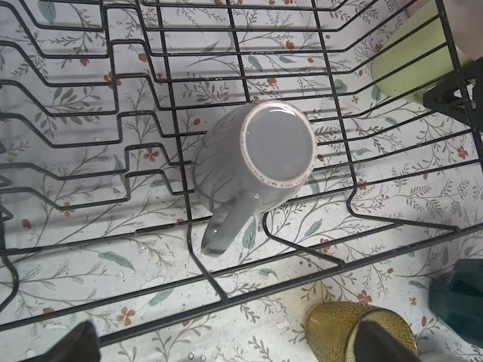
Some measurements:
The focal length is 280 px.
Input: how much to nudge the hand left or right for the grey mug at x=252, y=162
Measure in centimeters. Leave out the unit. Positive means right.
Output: +1.0
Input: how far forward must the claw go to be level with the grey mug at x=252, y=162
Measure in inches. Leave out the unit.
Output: 3.5
